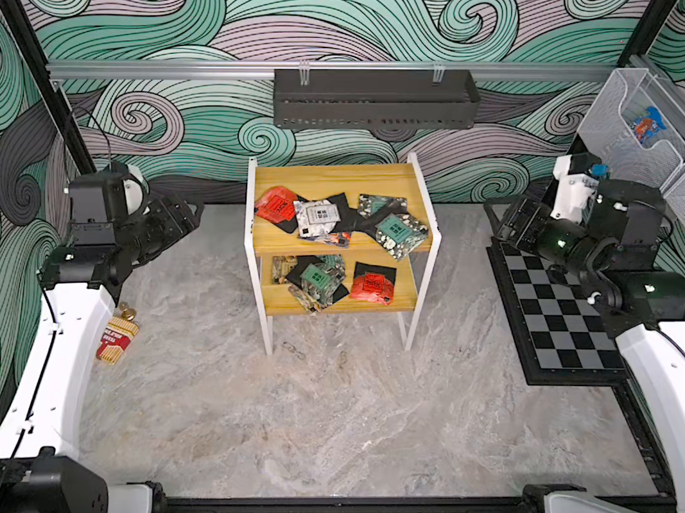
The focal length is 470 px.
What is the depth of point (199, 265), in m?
1.114
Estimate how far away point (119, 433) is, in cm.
86.2
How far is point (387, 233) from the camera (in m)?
0.726
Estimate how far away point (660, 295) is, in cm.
47.0
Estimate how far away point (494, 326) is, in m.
1.005
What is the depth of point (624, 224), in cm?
49.7
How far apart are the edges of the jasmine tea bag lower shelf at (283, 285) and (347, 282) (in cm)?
11.9
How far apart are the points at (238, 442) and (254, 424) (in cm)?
4.1
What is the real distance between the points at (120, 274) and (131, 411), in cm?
45.6
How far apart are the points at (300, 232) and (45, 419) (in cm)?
41.8
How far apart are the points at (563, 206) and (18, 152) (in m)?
0.963
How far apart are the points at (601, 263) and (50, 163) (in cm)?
105.4
